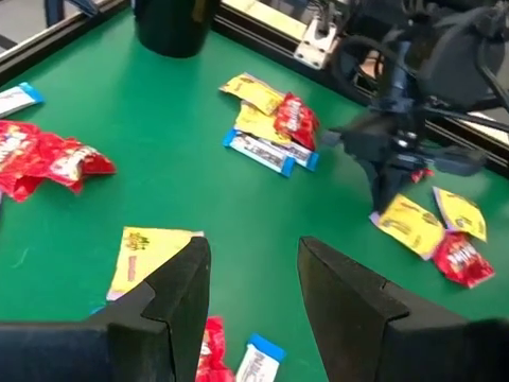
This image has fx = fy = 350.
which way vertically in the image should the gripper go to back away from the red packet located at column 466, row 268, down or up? up
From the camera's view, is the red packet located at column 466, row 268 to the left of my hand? no
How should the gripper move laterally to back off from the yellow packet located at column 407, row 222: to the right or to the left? left
